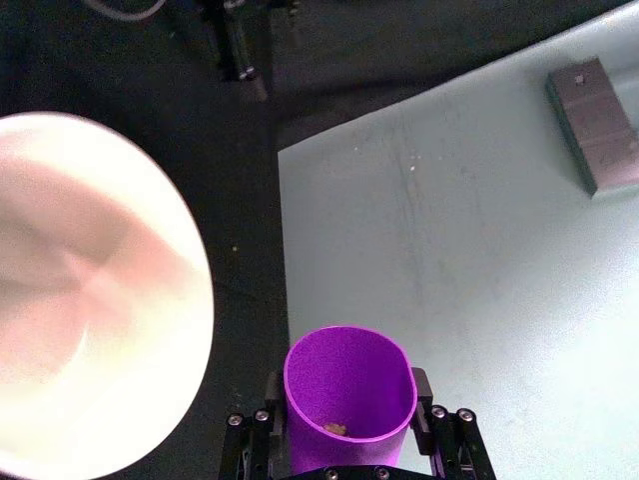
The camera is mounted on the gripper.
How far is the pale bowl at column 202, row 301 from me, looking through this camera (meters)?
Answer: Roughly 0.213 m
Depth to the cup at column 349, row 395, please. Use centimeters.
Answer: Roughly 16.9 cm
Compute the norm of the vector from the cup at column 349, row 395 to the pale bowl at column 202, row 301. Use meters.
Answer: Roughly 0.095 m
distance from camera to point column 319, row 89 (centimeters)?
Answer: Roughly 84.5 cm
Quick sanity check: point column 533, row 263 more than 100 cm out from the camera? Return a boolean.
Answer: False
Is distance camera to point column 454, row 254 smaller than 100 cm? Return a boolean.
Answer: True
